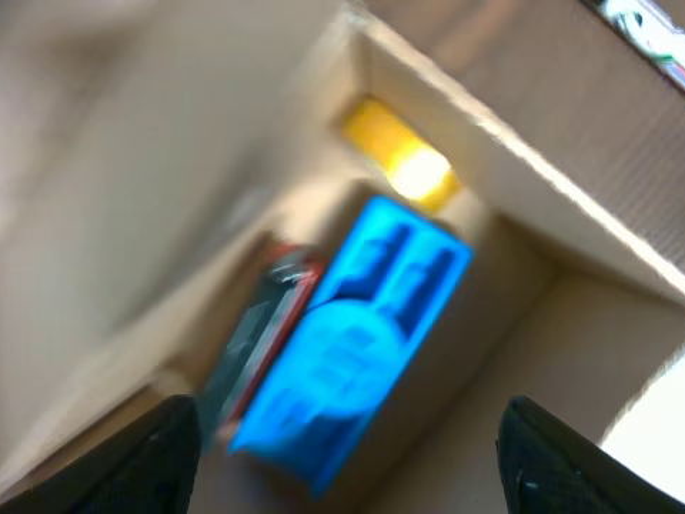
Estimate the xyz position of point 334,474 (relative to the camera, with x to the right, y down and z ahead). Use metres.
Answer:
(-0.004, 0.107, 0.226)

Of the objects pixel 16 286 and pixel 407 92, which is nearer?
pixel 407 92

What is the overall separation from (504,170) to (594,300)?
0.080m

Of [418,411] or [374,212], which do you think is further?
[418,411]

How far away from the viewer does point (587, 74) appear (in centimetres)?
21.9

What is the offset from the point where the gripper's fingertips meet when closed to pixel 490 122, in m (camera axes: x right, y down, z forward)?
(0.041, -0.071, 0.031)

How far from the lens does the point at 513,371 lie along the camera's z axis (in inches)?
8.29

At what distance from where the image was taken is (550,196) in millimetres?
140

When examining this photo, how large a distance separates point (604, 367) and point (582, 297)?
0.049 m

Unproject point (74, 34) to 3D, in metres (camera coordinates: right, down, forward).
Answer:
(-0.119, -0.099, 0.205)

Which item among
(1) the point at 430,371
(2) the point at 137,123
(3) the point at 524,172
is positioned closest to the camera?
(3) the point at 524,172

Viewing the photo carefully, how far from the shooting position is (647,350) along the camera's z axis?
5.70 inches

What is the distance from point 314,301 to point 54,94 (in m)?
0.153

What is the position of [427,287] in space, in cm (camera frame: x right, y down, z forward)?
(3.9, 1.4, 21.4)

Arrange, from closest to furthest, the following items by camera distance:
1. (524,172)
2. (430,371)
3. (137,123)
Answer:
(524,172) < (137,123) < (430,371)

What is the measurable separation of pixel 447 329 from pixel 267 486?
0.129m

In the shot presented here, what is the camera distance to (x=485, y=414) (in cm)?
20.5

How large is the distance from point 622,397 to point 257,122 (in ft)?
0.454

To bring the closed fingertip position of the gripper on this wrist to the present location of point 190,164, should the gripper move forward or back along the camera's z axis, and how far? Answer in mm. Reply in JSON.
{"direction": "forward", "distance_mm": 51}

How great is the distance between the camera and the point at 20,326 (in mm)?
175

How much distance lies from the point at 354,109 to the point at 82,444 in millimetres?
179

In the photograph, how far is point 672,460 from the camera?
0.782 ft

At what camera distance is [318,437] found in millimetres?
228

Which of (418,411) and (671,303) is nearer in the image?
(671,303)

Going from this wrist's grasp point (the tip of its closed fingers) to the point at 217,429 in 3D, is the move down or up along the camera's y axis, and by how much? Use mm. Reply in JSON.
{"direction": "down", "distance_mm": 50}

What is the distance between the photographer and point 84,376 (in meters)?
0.145

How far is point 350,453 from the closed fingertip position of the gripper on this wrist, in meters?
0.166
